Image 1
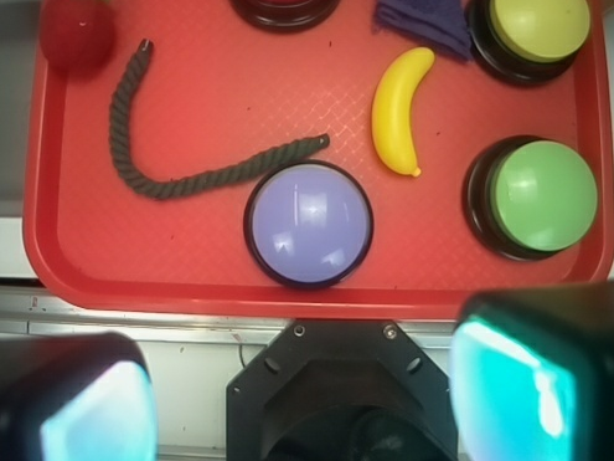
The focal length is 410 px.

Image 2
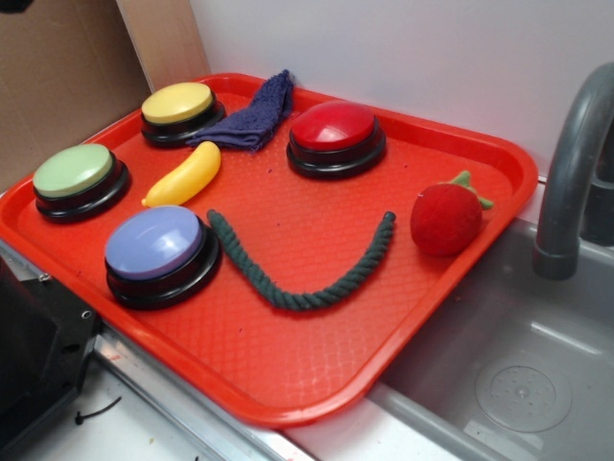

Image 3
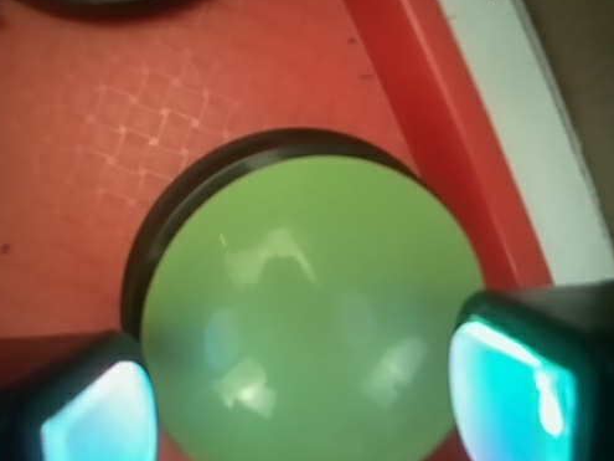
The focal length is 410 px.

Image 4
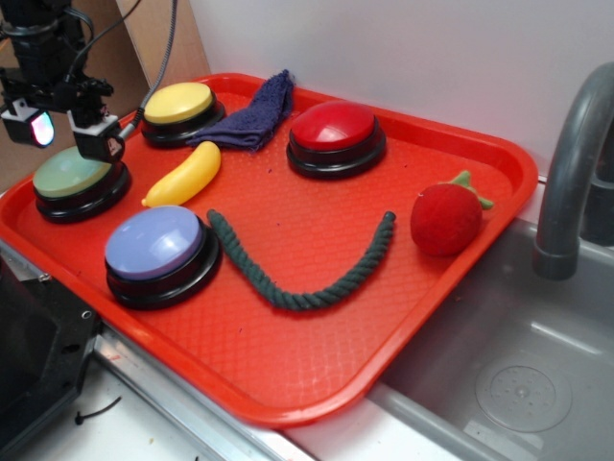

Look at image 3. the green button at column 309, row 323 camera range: 77 millimetres
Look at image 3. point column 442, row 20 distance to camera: 99 millimetres
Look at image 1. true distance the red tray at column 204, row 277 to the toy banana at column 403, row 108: 176 millimetres
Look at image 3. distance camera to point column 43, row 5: 94 millimetres
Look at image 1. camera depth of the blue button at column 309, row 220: 253 millimetres
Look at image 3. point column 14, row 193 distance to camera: 97 millimetres
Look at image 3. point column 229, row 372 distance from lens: 75 millimetres
